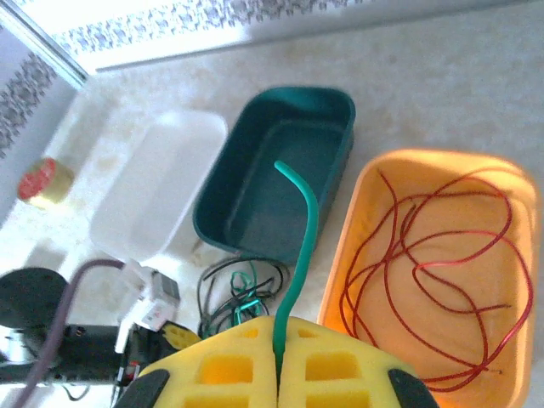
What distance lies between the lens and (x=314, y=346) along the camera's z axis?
0.239ft

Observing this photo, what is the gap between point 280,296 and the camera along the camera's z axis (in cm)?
40.6

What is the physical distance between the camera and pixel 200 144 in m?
0.564

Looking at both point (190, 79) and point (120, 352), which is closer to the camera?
point (120, 352)

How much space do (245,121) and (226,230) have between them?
158 mm

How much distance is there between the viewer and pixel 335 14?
0.563 m

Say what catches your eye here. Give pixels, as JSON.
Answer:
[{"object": "green strand", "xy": [312, 229]}, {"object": "red cable", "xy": [425, 272]}]

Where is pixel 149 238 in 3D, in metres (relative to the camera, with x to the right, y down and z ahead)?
(-0.191, 0.048, 0.518)

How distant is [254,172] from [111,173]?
0.994ft

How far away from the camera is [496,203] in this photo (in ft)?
1.167

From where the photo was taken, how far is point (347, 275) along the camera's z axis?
35.3 cm

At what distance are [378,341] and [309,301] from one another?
86 mm

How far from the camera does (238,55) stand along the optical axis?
0.647 meters

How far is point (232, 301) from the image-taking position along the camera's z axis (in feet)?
1.387

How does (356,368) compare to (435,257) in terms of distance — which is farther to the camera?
(435,257)

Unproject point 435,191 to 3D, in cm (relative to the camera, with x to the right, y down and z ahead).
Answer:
(18.6, -1.8, 37.9)

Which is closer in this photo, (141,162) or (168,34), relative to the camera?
(141,162)

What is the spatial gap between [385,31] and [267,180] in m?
0.316
